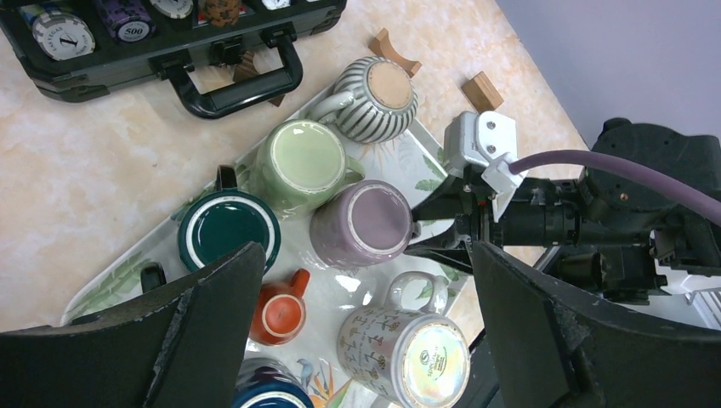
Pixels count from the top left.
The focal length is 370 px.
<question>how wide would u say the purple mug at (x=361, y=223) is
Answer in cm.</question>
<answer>8 centimetres</answer>
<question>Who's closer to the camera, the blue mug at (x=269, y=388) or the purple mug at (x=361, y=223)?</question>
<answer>The blue mug</answer>
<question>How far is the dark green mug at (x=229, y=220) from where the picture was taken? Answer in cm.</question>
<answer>30 centimetres</answer>
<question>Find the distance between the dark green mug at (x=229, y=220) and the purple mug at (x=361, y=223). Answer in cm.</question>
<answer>12 centimetres</answer>
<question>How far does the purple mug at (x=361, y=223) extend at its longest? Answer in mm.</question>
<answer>111 millimetres</answer>
